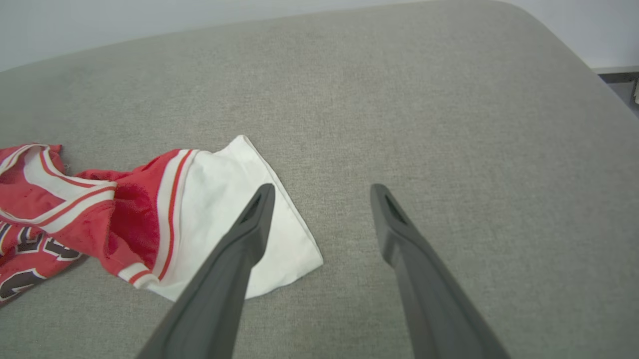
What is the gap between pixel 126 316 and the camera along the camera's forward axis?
0.177 meters

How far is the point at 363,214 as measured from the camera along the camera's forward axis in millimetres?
192

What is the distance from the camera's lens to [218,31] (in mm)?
368

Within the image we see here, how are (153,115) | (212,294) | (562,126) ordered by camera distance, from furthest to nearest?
(153,115) > (562,126) > (212,294)

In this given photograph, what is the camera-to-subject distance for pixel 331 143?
0.224 metres

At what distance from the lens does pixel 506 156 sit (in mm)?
205

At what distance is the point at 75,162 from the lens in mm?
245

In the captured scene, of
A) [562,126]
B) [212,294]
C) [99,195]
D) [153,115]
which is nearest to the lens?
[212,294]

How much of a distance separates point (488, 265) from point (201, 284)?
18.5cm

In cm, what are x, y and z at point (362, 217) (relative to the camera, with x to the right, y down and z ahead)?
(3.4, 3.1, 19.1)

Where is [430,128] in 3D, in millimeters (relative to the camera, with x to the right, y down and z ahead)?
(103, -45, 224)

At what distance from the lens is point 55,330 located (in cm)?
17.7

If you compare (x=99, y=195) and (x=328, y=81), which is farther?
(x=328, y=81)

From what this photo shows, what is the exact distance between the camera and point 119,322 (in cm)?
17.6

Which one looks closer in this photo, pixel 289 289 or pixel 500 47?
pixel 289 289

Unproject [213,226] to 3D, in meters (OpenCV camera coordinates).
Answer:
(-0.082, 0.038, 0.191)

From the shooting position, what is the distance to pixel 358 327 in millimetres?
161

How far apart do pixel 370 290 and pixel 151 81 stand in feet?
1.154

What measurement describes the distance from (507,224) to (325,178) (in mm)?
141

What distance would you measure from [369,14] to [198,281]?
1.336 ft

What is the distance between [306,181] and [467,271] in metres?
0.135

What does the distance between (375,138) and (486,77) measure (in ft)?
0.493

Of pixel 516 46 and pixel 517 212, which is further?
pixel 516 46
